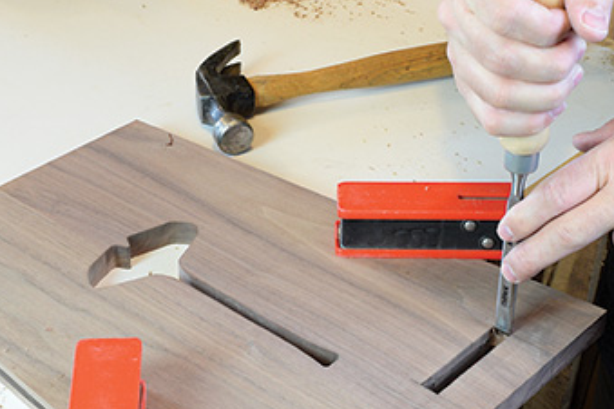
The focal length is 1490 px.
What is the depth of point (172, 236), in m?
1.07
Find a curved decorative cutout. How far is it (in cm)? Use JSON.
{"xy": [167, 263], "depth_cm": 105.0}
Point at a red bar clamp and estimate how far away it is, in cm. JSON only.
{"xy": [421, 219], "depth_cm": 101.1}
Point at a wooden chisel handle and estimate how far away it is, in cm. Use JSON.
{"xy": [551, 0], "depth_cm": 83.3}
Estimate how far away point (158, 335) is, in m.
0.95
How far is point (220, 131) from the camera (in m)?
1.16
